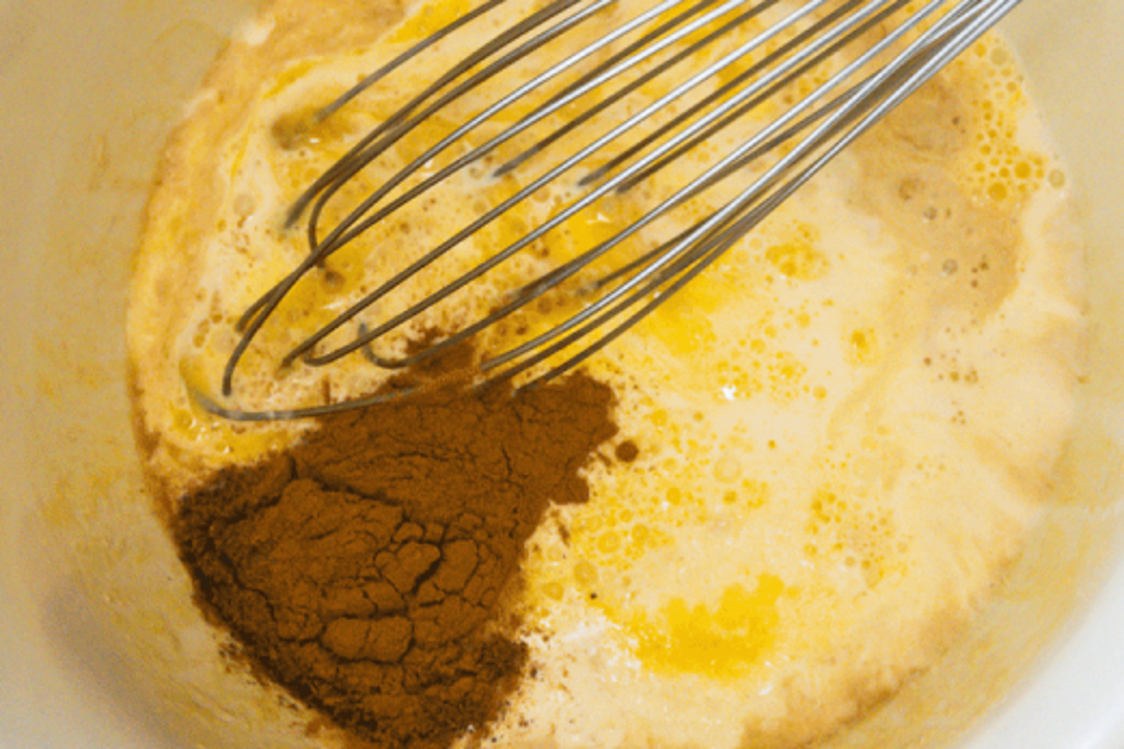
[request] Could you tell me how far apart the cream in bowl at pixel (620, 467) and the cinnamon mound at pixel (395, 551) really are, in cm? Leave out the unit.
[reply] 3.8
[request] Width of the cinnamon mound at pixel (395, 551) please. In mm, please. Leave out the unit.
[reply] 64
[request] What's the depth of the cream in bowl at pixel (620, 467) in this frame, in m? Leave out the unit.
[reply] 0.290
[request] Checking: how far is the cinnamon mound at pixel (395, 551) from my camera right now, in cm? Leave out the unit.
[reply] 27.1
